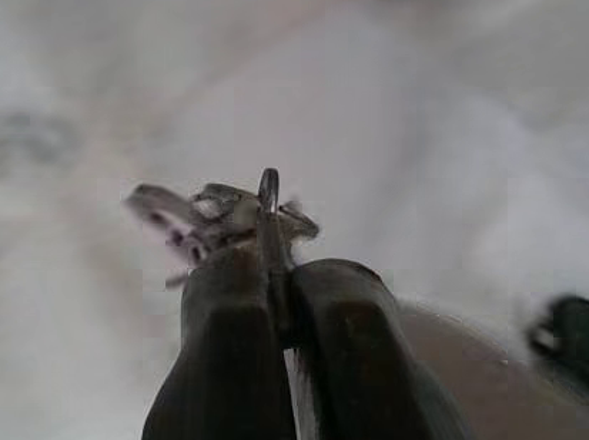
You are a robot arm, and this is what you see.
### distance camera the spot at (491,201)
The camera is 64.4 centimetres from the spot at (491,201).

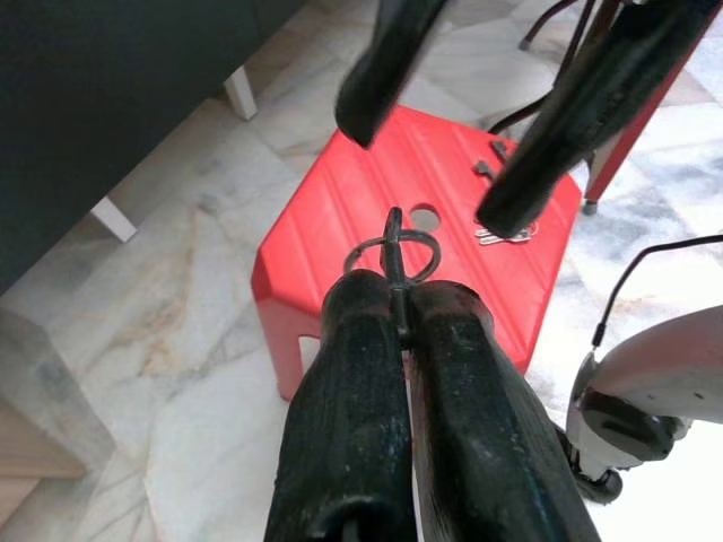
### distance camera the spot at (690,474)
The camera is 70.7 centimetres from the spot at (690,474).

